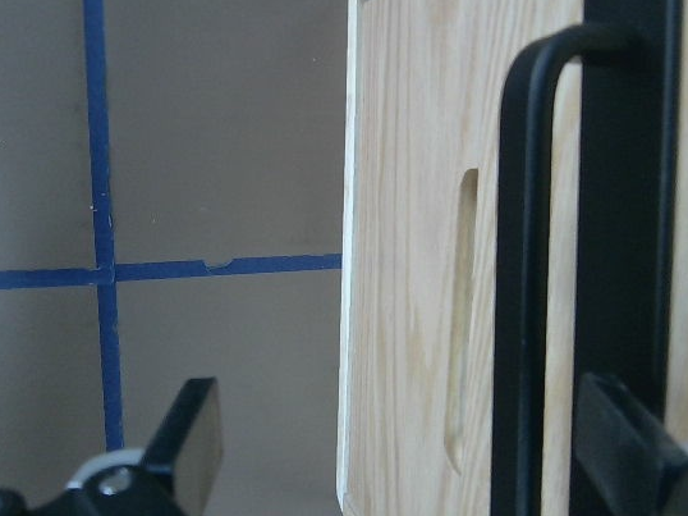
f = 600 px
Q1. where's the handle bar @ (517, 328) from the tool tip, lateral vertical and depth
Use m.
A1. right 0.027 metres, then up 0.024 metres, then back 0.015 metres

